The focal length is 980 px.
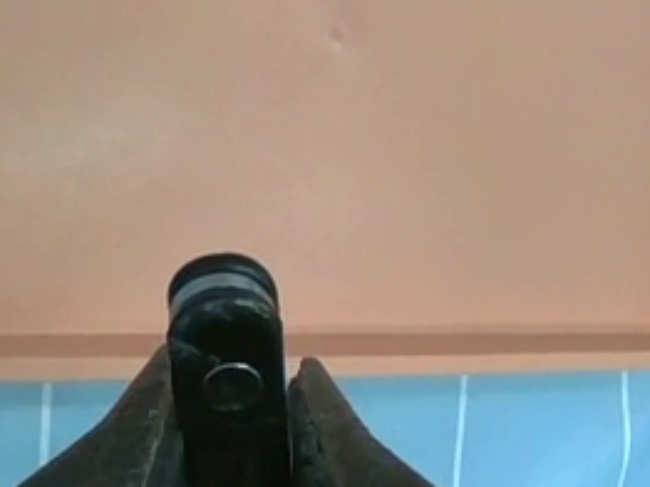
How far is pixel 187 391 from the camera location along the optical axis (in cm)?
11.2

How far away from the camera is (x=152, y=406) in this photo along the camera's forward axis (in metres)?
0.12

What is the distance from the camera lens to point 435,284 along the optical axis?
35.9 centimetres

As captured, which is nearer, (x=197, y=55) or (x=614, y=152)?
(x=197, y=55)

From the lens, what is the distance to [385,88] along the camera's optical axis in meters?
0.34

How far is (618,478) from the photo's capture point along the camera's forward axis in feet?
1.40

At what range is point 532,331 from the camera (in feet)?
1.25

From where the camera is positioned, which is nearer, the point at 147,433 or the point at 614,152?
the point at 147,433

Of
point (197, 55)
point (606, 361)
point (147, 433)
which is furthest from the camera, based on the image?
point (606, 361)

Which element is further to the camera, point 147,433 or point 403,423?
point 403,423

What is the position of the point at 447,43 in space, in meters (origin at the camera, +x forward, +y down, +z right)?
(0.352, -0.071, 0.043)

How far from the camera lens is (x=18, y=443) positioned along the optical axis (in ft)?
1.02

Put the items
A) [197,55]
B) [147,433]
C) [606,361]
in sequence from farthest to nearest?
[606,361] > [197,55] > [147,433]

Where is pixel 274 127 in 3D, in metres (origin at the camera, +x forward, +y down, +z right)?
(0.325, -0.038, -0.017)

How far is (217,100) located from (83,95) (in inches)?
1.73

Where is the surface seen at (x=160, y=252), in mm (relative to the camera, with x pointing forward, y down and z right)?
(311, 3, -53)

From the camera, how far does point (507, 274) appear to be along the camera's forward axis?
1.221 ft

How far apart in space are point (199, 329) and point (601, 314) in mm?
308

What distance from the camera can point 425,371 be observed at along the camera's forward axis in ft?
1.10

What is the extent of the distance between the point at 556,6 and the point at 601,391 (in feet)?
0.53

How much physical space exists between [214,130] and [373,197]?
0.207ft

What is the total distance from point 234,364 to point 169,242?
0.669 feet

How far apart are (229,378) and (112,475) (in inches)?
0.93
